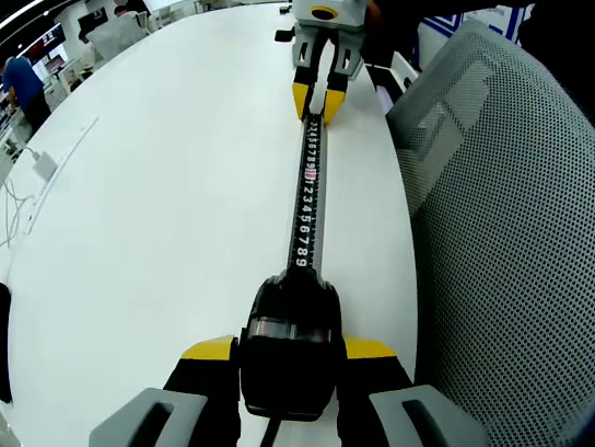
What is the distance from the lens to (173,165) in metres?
0.246

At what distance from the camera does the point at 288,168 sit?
240 mm

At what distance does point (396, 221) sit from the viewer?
8.21 inches

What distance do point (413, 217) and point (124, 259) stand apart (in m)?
0.310

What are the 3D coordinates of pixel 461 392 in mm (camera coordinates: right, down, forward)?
(124, 128, 107)

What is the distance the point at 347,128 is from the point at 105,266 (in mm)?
327

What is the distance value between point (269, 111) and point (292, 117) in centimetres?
3.6

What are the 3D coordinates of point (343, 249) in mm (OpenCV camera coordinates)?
(39, 22, 195)

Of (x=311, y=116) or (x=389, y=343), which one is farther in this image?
(x=311, y=116)

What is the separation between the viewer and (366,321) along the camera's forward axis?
0.165 m

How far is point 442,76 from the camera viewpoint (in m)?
0.207

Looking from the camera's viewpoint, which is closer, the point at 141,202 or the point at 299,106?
the point at 141,202

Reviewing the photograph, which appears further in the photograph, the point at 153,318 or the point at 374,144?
the point at 374,144

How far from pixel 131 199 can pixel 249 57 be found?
1.288 ft

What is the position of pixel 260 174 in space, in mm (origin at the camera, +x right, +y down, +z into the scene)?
(-38, -50, 235)

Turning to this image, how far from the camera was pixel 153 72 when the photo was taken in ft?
1.394

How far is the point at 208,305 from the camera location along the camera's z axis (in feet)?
0.560

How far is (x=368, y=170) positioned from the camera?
23.9cm

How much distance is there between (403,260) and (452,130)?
0.153 m

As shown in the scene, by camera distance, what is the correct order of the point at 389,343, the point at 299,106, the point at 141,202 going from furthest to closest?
the point at 299,106, the point at 141,202, the point at 389,343

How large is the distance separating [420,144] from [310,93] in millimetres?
148

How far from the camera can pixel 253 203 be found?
0.716 ft

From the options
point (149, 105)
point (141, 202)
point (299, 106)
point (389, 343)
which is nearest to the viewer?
point (389, 343)
